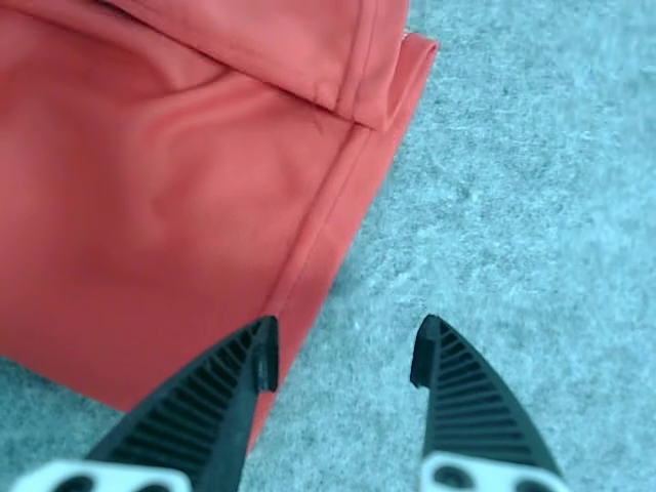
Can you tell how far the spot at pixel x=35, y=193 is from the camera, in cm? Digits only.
16.3

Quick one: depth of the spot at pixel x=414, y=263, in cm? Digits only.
17.0

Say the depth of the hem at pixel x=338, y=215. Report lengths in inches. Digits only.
6.5

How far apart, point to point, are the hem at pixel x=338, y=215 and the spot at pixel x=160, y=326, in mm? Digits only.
71

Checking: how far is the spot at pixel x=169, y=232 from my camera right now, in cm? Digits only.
16.3

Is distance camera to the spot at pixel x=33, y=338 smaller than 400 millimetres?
yes

